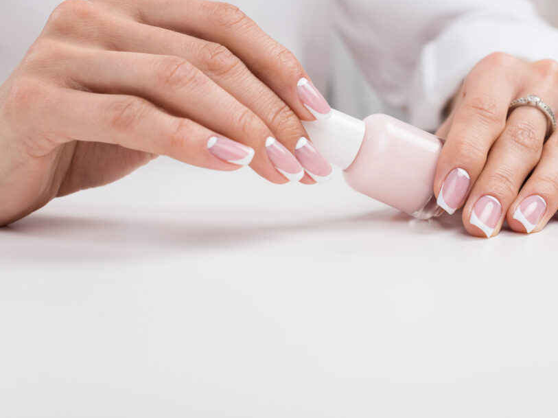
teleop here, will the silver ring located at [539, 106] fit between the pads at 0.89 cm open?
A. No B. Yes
A.
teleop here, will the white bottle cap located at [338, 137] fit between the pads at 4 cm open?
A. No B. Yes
B.
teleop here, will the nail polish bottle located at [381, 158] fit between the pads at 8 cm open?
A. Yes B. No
A.
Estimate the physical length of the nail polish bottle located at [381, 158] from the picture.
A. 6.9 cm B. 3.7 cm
A.
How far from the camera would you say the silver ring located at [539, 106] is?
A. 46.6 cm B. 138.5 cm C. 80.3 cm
A.
